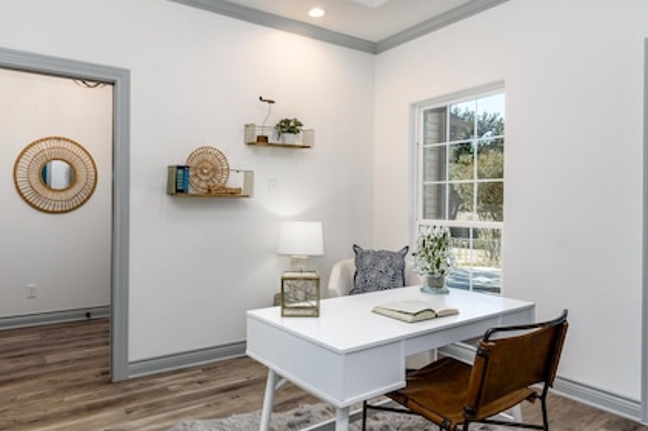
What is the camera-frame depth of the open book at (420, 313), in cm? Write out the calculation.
Opposite edges: (372, 311), (458, 311)
Real size parallel to the image plane: about 36.3 cm
Size in the image = 458 - 372 = 86 px
Focal length: about 470 px
Depth = focal length * real size / size in the image = 470 * 36.3 / 86 = 198.4 cm
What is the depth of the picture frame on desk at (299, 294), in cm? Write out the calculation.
Opposite edges: (299, 271), (299, 317)
Real size parallel to the image plane: about 18.7 cm
Size in the image = 317 - 271 = 46 px
Depth = focal length * real size / size in the image = 470 * 18.7 / 46 = 191.1 cm
